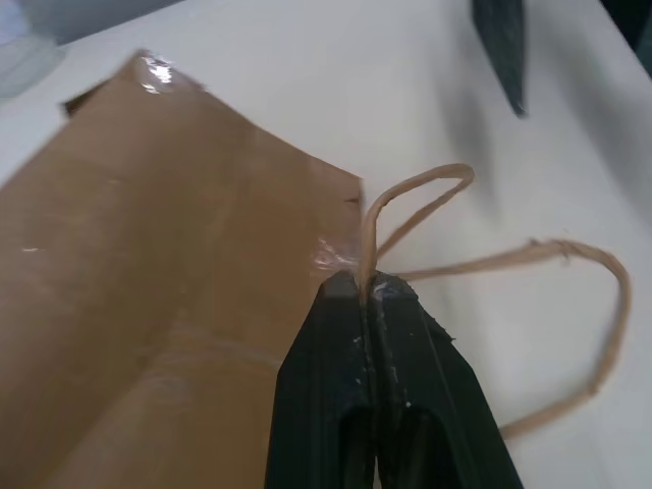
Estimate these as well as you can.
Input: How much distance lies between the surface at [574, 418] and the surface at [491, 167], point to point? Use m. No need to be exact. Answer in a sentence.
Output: The actual distance between the surface at [574, 418] and the surface at [491, 167] is close to 0.11 meters.
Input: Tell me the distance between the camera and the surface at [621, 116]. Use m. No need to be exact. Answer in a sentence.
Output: From where the picture was taken, the surface at [621, 116] is about 0.19 meters away.
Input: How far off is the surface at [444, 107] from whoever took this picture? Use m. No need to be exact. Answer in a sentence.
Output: The camera is separated from the surface at [444, 107] by 0.23 meters.
